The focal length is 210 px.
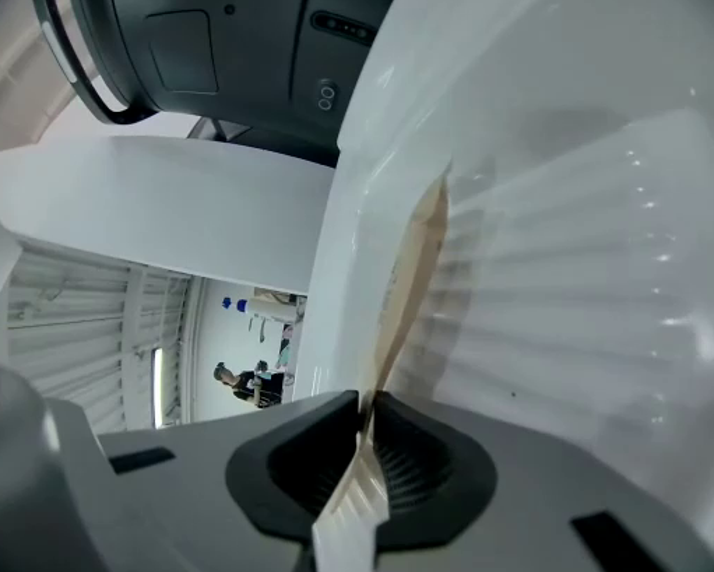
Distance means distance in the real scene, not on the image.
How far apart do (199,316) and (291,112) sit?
13.378ft

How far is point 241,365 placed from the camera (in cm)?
339.7

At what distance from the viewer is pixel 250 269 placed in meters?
0.32

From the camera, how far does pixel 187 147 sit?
0.29 m

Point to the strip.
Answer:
(410, 266)

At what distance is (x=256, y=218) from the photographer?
0.33m

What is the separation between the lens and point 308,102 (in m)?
0.28

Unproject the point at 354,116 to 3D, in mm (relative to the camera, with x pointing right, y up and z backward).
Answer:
(-4, 175, -184)

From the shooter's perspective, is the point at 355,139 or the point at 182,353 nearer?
the point at 355,139

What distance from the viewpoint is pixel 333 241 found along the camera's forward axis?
200mm

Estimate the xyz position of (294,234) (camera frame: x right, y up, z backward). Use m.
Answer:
(-0.106, 0.087, -0.342)

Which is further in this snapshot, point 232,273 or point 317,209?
point 317,209

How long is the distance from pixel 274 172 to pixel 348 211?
246 mm

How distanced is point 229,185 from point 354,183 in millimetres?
263

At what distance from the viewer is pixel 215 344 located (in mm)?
3306

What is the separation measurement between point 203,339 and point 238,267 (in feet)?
13.17

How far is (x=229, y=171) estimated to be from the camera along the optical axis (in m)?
0.32

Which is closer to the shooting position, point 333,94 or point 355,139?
point 355,139
